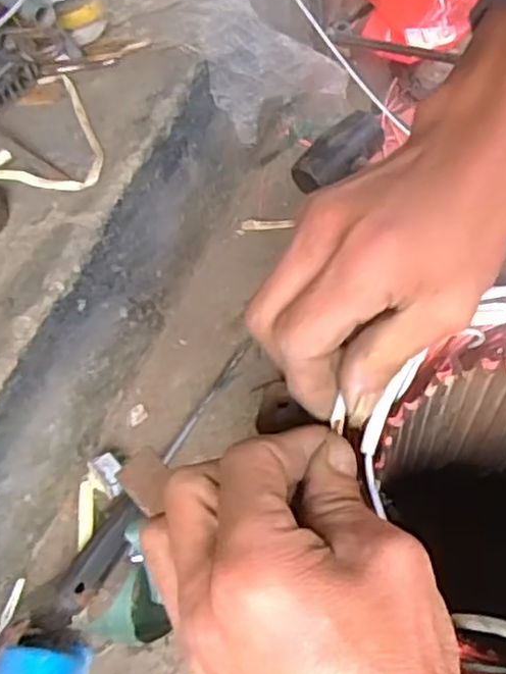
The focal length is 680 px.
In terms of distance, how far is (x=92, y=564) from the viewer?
21.96 inches

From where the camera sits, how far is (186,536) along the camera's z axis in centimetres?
25.0

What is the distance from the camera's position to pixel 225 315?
0.683 metres

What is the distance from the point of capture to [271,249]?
729mm

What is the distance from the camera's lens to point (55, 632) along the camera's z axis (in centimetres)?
56.6

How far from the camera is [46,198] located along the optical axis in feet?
1.760

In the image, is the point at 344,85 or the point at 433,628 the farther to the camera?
the point at 344,85

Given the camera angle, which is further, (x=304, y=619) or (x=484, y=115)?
(x=484, y=115)

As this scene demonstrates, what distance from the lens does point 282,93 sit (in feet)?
2.200

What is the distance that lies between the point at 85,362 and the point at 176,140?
0.668ft

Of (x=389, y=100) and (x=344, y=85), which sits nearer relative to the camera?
(x=344, y=85)

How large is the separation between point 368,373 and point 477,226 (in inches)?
2.92

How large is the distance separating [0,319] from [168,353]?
0.194m

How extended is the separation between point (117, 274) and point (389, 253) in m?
0.362

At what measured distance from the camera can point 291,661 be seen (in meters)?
0.209

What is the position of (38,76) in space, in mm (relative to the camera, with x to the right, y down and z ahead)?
(-186, -231, 603)

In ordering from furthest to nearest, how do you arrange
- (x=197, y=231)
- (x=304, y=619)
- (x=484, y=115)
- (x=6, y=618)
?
(x=197, y=231)
(x=6, y=618)
(x=484, y=115)
(x=304, y=619)

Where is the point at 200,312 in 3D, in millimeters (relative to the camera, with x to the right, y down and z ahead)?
(-49, -27, 678)

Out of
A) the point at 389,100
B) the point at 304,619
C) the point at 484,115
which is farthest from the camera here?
the point at 389,100

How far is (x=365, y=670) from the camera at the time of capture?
0.675ft

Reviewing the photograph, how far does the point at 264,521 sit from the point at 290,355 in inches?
2.50

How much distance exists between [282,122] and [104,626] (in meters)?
0.534

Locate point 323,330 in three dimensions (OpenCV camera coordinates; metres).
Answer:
(0.027, -0.003, 0.253)
